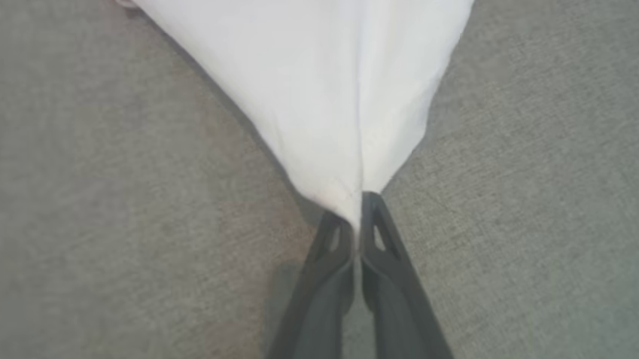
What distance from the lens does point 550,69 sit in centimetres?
14.6

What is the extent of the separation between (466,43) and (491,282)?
0.096 metres

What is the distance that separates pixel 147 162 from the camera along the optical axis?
130mm

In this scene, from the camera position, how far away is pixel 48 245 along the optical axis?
0.122 meters

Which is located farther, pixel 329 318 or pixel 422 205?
pixel 422 205

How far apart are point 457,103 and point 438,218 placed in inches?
1.84

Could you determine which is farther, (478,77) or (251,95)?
(478,77)

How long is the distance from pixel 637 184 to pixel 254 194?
0.508 feet

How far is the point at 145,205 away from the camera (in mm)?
126

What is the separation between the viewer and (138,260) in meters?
0.121

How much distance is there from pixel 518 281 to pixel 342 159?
0.261 feet

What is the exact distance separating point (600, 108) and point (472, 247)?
3.43 inches

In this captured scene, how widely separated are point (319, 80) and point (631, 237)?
13.8 centimetres

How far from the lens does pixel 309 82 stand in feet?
0.399

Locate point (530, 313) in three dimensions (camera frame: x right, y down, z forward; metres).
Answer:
(0.076, 0.049, 0.125)

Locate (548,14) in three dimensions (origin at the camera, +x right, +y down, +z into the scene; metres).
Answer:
(0.102, -0.074, 0.152)

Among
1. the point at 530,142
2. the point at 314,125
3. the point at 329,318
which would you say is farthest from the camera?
the point at 530,142

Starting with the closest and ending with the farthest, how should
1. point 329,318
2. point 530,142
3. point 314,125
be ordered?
point 329,318 → point 314,125 → point 530,142

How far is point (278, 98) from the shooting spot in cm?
12.1

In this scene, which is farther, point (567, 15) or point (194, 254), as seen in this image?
point (567, 15)

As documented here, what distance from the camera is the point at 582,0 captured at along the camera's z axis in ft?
0.510

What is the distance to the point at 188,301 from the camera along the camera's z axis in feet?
0.391

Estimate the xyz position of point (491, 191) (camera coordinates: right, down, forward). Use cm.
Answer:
(6.5, 0.5, 13.2)
